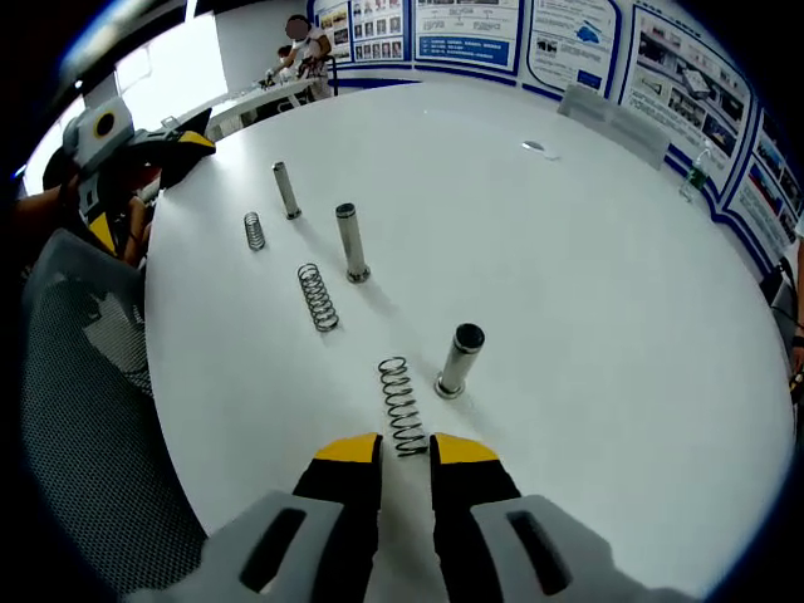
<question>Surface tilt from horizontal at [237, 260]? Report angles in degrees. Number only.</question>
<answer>0</answer>
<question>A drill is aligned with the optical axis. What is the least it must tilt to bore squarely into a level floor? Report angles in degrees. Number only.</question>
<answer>36</answer>
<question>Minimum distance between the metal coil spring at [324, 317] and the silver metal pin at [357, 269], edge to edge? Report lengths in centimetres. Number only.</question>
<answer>1.7</answer>
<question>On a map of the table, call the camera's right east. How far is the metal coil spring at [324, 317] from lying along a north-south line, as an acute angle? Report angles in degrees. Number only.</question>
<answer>25</answer>
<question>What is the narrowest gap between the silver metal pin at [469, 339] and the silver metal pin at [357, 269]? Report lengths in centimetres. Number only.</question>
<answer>8.5</answer>
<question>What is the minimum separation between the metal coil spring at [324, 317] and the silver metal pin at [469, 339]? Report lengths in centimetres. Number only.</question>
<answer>7.0</answer>
